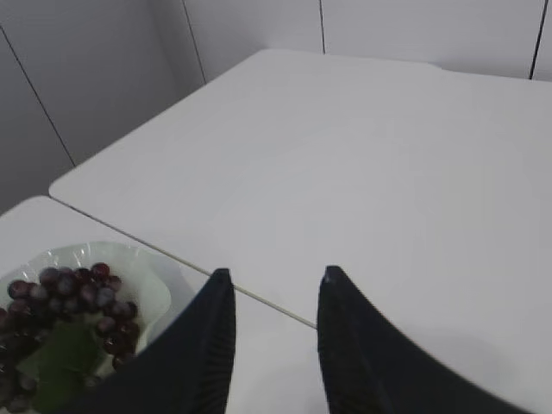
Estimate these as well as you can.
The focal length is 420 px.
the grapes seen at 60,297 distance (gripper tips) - 38.1 centimeters
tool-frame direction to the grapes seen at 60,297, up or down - down
